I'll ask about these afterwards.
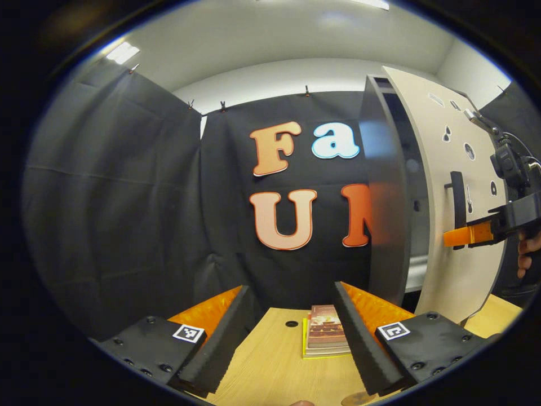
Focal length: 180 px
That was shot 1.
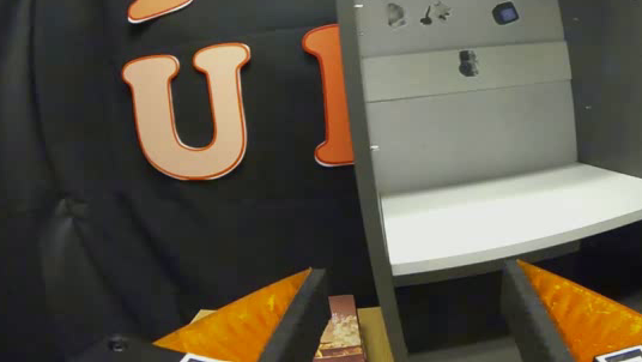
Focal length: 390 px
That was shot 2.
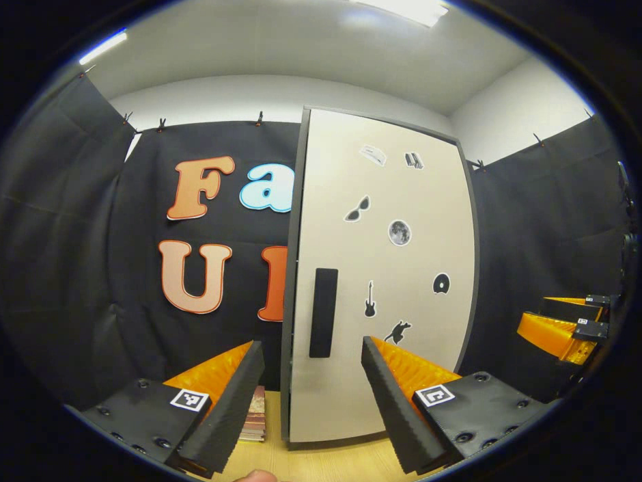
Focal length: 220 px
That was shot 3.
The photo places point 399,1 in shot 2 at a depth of 534mm.
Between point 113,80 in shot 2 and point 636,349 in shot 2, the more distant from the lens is point 113,80 in shot 2.
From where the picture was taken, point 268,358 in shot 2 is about 100mm away.
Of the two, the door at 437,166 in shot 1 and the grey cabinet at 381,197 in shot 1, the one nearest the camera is the door.
